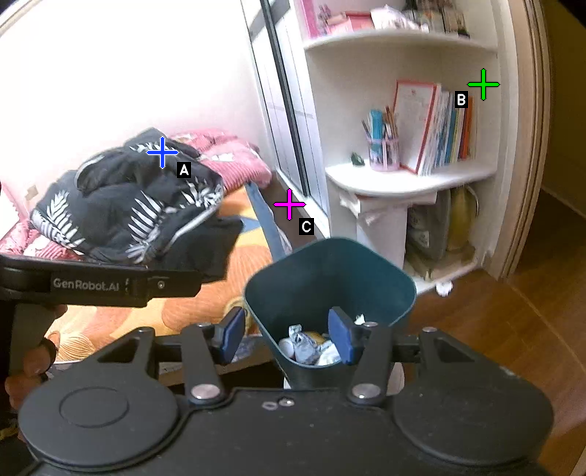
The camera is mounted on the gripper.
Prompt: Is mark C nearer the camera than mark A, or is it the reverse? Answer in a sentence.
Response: Mark A sits closer.

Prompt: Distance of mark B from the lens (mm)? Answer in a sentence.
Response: It's roughly 565 mm from the lens.

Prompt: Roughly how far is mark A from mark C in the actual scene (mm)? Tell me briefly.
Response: Around 998 mm, point to point.

